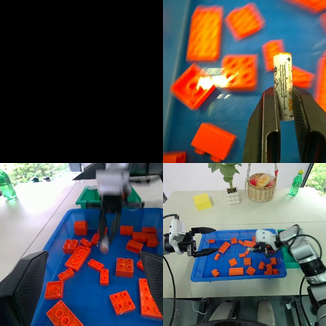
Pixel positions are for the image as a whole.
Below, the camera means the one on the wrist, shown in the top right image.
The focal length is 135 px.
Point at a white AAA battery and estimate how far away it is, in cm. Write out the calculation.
Pixel: (283, 85)
Edges: (282, 52), (284, 120)
Apparent span = √((284 - 282)² + (120 - 52)²) = 68 px
True span ≈ 4.8 cm
Depth = focal length × true span / apparent span = 135 × 4.8 / 68 = 9.5 cm
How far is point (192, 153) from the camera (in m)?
0.12
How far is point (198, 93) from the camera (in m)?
0.13
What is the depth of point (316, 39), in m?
0.17
